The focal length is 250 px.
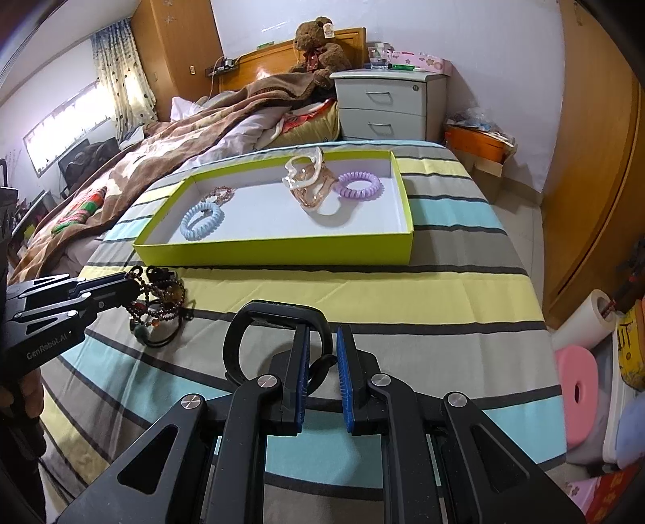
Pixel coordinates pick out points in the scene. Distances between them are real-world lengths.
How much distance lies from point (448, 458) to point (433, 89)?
1100 mm

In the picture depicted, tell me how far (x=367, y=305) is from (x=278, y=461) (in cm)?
11.7

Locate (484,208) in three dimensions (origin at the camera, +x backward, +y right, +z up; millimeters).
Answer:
(-217, 175, 67)

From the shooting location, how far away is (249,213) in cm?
26.2

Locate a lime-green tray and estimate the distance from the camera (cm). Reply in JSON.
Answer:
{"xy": [282, 254], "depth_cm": 19.1}

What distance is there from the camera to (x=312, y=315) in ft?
0.405

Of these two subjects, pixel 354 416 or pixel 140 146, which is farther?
pixel 140 146

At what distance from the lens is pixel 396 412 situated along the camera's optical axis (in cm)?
6.1

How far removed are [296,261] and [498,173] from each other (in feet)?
3.566

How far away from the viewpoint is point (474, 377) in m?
0.121

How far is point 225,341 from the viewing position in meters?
0.135

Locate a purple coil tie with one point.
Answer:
(359,186)

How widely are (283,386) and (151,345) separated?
162 mm

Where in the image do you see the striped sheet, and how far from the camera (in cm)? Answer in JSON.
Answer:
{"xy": [444, 290], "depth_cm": 16.5}

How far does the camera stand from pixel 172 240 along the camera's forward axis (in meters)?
0.258

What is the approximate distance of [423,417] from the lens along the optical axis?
6.2 cm

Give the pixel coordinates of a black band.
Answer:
[258,319]

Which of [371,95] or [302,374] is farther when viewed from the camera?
[371,95]

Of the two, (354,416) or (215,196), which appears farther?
(215,196)

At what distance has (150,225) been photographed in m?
0.241

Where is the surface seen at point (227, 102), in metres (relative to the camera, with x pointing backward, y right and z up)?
(-1.089, -0.526, 0.944)
